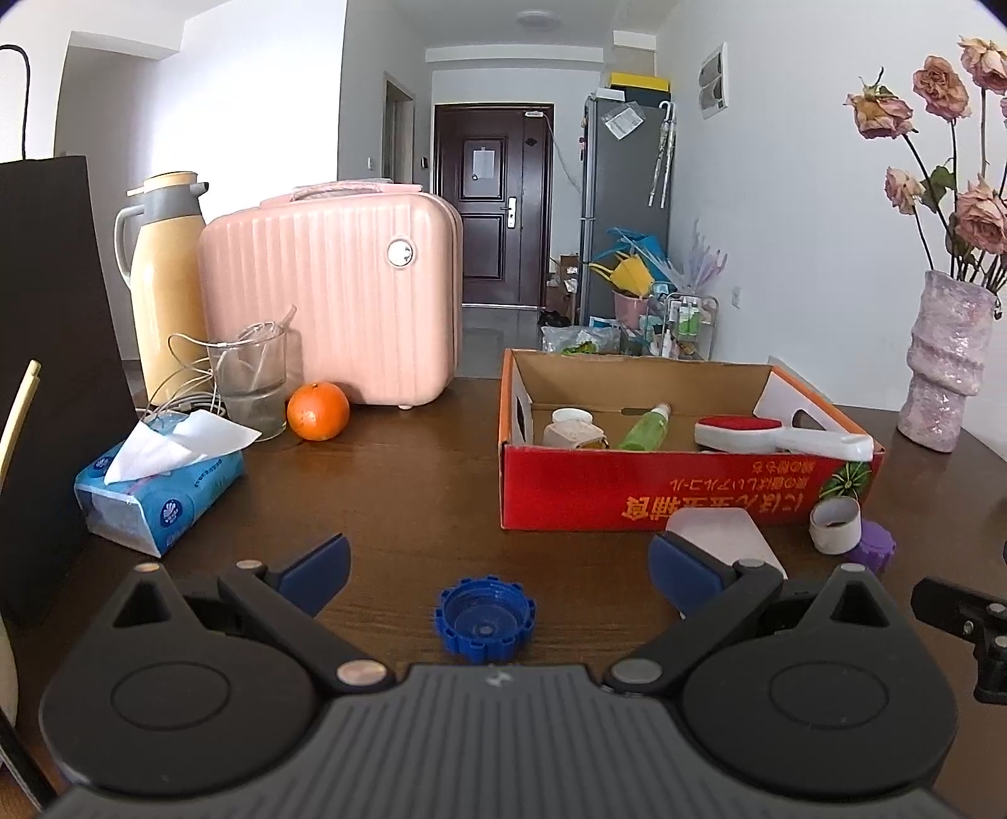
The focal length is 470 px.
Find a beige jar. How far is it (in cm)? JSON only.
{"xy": [573, 432], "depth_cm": 41.0}
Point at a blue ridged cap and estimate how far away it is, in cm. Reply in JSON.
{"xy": [485, 621], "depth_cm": 25.0}
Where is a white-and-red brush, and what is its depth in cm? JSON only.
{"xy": [781, 435], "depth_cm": 33.1}
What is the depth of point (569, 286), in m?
3.702
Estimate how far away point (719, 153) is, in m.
1.785
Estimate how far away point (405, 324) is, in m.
0.472
